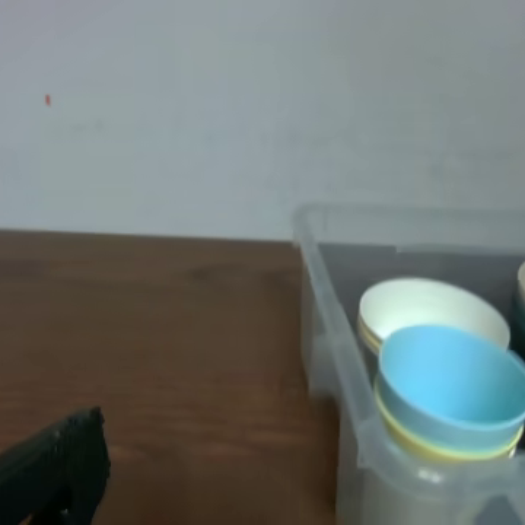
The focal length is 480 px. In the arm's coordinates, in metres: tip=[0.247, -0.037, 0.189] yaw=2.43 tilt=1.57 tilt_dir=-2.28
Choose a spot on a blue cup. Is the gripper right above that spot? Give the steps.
Blue cup: pixel (458, 391)
Spot straight below the gripper: below the picture
Offset right in the picture ≈ 0.089 m
Offset up in the picture ≈ 0.135 m
Picture right, in the arm's axes = (cos(yaw), sin(yaw)) = (cos(2.43), sin(2.43)) = (-0.757, 0.653)
Picture up, in the arm's axes = (-sin(yaw), cos(yaw)) = (-0.653, -0.757)
Move = offset right × picture right + offset up × picture up = 0.089 × (-0.757, 0.653) + 0.135 × (-0.653, -0.757) = (-0.156, -0.044) m
Goal = tip + move = (0.247, -0.037) + (-0.156, -0.044) = (0.091, -0.081) m
Length of the move = √((-0.156)² + (-0.044)²) = 0.162 m
Lined up (within 0.02 m)? 0.162 ≥ 0.02, so no
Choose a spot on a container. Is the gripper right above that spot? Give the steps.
Container: pixel (368, 245)
Spot straight below the gripper: below the picture
Offset right in the picture ≈ 0.052 m
Offset up in the picture ≈ 0.321 m
Picture right, in the arm's axes = (cos(yaw), sin(yaw)) = (cos(2.43), sin(2.43)) = (-0.757, 0.653)
Picture up, in the arm's axes = (-sin(yaw), cos(yaw)) = (-0.653, -0.757)
Move = offset right × picture right + offset up × picture up = 0.052 × (-0.757, 0.653) + 0.321 × (-0.653, -0.757) = (-0.249, -0.209) m
Goal = tip + move = (0.247, -0.037) + (-0.249, -0.209) = (-0.002, -0.246) m
Length of the move = √((-0.249)² + (-0.209)²) = 0.325 m
Lined up (within 0.02 m)? 0.325 ≥ 0.02, so no
